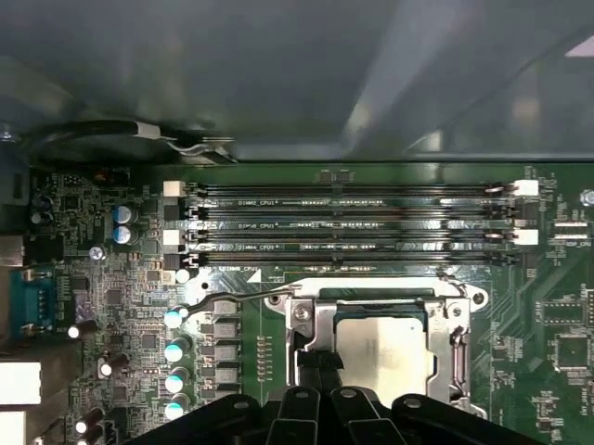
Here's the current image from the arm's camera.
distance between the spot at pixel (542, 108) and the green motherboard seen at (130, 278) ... 171mm.
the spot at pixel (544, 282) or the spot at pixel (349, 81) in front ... The spot at pixel (349, 81).
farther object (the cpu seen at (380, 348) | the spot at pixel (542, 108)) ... The cpu seen at (380, 348).
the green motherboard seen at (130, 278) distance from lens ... 171mm.
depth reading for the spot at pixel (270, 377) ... 171mm.
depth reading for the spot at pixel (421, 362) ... 163mm.
